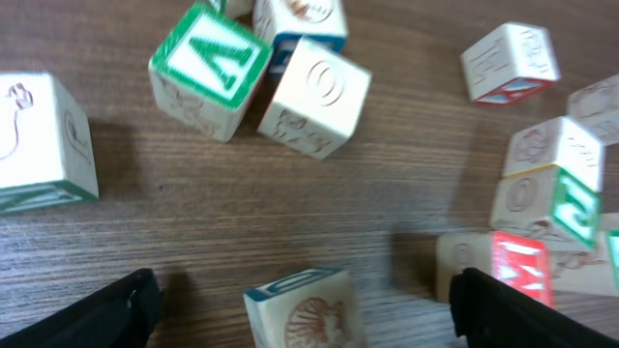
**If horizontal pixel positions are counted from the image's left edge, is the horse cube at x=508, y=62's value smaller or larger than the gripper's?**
larger

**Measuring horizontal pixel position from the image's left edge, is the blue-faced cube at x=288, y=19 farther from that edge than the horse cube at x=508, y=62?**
no

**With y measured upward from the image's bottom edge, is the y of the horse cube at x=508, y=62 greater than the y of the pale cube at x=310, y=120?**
yes

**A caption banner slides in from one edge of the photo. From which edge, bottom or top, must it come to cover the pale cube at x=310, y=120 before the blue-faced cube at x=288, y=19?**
bottom

